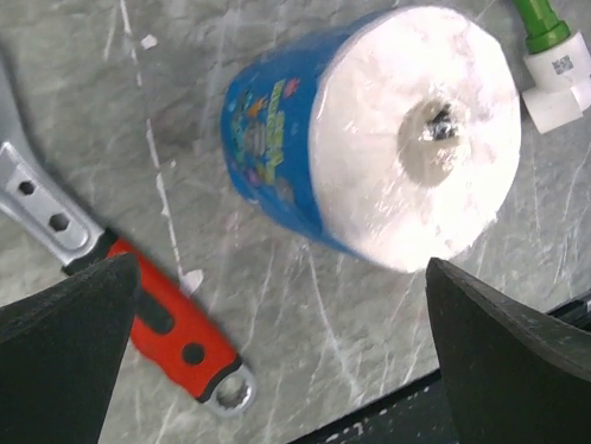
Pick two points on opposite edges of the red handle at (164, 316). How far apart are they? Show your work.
Physical size ≈ 3.5 cm
Endpoints: (135, 346), (185, 296)
Apparent size = sqrt((185 - 135)^2 + (346 - 296)^2) = 71 px
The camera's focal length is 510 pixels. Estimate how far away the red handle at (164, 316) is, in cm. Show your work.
Depth = focal length * physical size / apparent size = 510 * 3.5 / 71 = 25.1 cm
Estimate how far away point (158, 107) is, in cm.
25.7
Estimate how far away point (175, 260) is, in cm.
27.5
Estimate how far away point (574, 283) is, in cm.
45.8
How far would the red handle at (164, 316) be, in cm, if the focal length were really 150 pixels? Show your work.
Depth = focal length * physical size / apparent size = 150 * 3.5 / 71 = 7.4 cm
